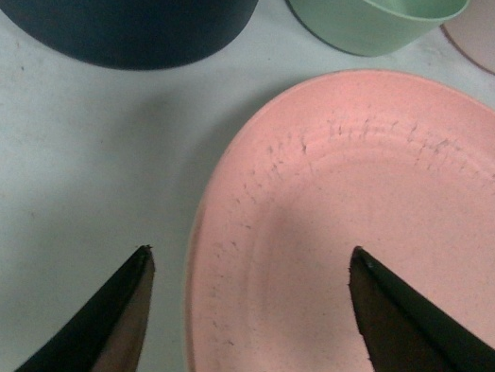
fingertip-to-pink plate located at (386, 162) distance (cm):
13
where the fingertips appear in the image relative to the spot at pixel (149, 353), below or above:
above
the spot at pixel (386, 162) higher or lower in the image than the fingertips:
higher
